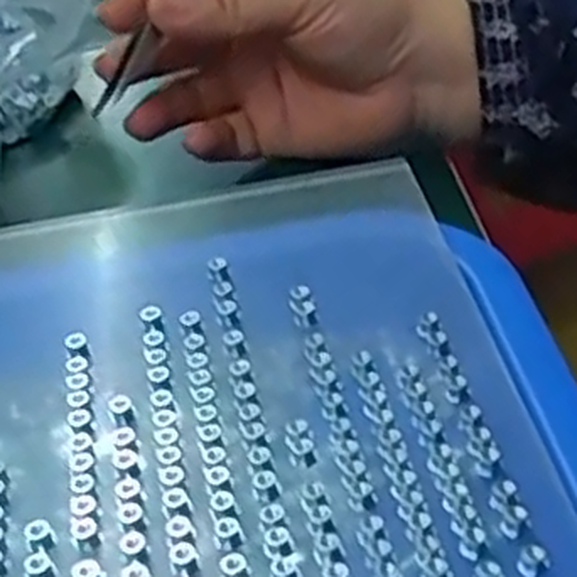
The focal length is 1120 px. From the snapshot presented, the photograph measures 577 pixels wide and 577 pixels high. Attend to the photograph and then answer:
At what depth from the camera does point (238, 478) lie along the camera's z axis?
265 millimetres

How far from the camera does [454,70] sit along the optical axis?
1.364 ft

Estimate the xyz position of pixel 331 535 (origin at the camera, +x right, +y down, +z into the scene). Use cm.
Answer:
(1.0, 5.5, 24.8)

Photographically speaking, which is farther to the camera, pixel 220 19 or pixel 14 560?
pixel 220 19

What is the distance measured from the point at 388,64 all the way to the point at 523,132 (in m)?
0.055

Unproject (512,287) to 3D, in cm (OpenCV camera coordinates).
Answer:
(6.6, 0.0, 32.8)

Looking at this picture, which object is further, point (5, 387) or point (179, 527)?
point (5, 387)

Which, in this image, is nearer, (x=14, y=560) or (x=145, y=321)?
(x=14, y=560)

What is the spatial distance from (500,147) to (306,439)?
190mm

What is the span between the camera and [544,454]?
262 millimetres

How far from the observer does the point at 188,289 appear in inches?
12.77

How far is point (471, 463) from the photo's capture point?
0.263m

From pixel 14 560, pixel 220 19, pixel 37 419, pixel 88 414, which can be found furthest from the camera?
pixel 220 19

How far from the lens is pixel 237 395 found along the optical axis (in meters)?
0.287

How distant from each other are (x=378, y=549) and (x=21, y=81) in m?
0.306

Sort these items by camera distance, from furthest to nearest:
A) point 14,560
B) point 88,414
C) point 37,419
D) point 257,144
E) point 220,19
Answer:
point 257,144 > point 220,19 > point 37,419 > point 88,414 > point 14,560

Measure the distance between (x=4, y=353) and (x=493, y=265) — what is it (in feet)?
0.487

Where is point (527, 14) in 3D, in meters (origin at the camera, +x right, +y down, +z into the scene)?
(0.086, -0.099, 0.403)

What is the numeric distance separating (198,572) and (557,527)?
0.261ft

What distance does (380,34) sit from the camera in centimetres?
40.3

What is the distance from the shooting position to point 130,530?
256mm

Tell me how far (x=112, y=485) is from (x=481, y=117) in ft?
0.732

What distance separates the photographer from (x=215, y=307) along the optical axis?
317mm
